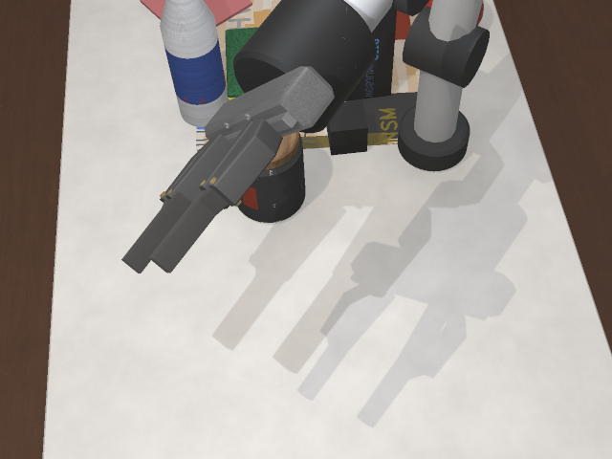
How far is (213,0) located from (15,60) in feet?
4.26

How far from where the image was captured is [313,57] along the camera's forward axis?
0.52m

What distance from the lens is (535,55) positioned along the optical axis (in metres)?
2.19

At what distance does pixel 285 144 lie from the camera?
85.7 centimetres

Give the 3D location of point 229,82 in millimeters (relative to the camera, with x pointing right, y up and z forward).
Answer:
(-91, 175, 1014)

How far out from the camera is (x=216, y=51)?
0.94 m

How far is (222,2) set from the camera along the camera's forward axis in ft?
3.70

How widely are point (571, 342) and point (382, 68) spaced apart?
377mm

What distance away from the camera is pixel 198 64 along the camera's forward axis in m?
0.93

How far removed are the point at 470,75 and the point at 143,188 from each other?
38.5cm

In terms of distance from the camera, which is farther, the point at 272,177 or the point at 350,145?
the point at 350,145

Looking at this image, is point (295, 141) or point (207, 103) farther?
point (207, 103)

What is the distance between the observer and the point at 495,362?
33.05 inches

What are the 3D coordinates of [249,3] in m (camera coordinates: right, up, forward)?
(-0.075, 0.300, 1.126)

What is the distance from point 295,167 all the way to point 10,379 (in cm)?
112.2

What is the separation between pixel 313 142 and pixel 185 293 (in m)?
0.24

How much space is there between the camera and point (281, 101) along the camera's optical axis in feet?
1.58

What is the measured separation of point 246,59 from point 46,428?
46.4 centimetres

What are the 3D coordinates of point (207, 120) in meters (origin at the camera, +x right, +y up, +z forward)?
(-0.117, 0.130, 1.007)

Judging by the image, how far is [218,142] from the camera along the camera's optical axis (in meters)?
0.55
